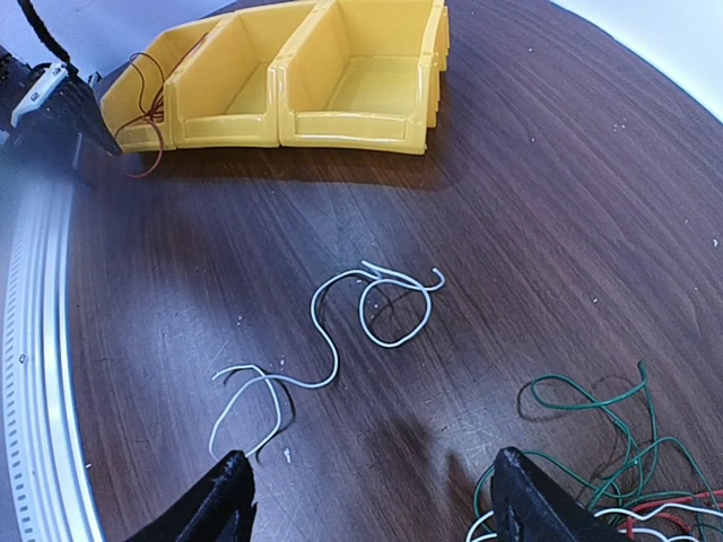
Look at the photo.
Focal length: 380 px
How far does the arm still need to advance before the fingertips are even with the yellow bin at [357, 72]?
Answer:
Approx. 14.2 in.
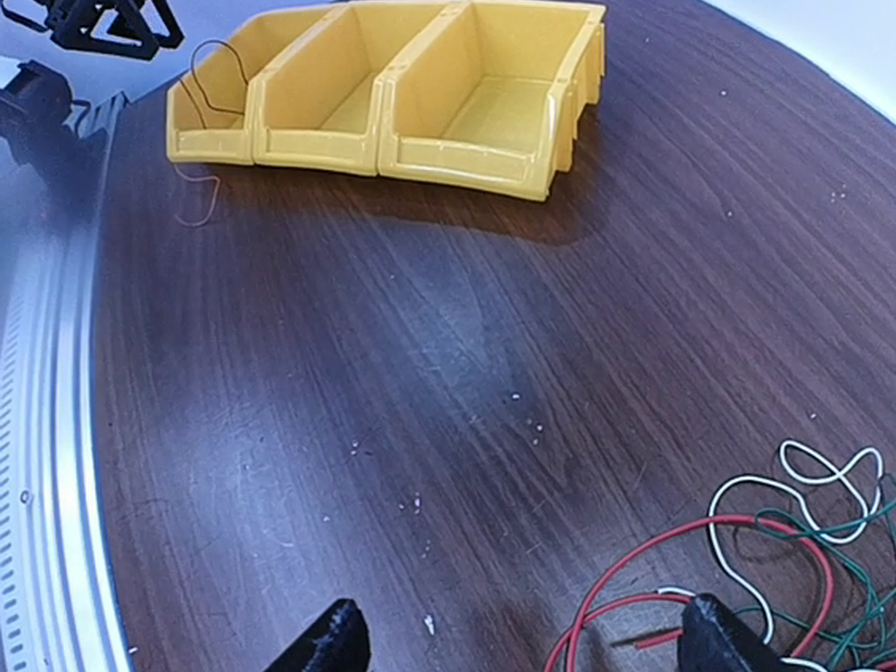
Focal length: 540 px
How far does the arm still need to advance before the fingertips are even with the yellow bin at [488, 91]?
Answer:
Approx. 16.5 in.
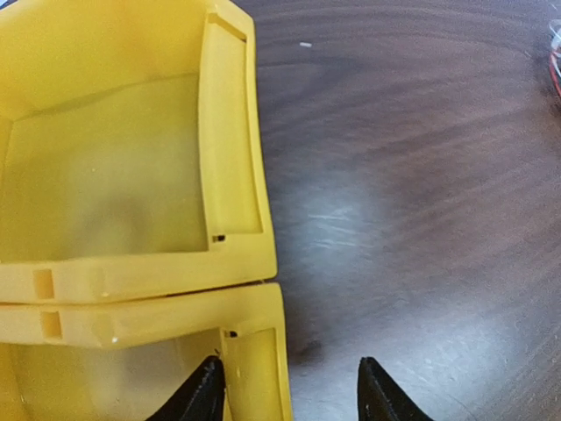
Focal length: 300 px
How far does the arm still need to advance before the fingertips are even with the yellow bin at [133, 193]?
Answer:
Approx. 2.5 in.
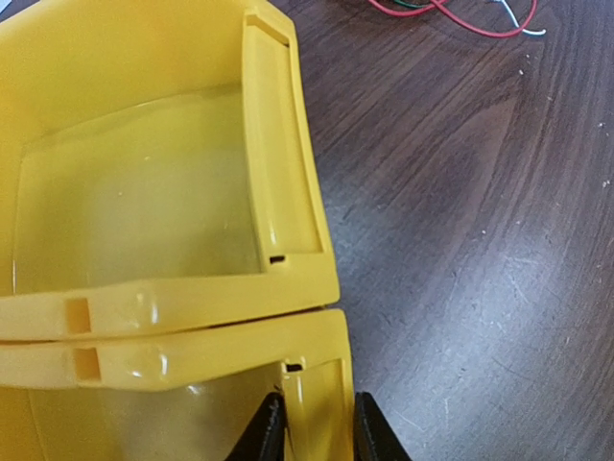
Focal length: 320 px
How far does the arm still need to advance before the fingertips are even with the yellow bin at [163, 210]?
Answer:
Approx. 2.5 in.
